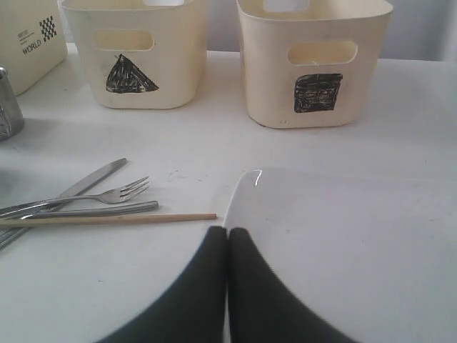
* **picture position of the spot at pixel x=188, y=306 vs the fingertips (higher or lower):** lower
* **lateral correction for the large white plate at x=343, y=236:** right
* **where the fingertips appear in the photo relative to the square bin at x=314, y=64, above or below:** below
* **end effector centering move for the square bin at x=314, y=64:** 11 centimetres to the right, 3 centimetres up
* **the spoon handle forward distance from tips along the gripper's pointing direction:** 23 centimetres
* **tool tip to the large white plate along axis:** 18 centimetres
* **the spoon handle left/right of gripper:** left
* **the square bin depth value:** 41 centimetres
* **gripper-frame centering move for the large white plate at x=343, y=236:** 11 centimetres to the right, 11 centimetres down
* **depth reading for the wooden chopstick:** 36 centimetres
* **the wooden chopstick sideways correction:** 12 centimetres to the left
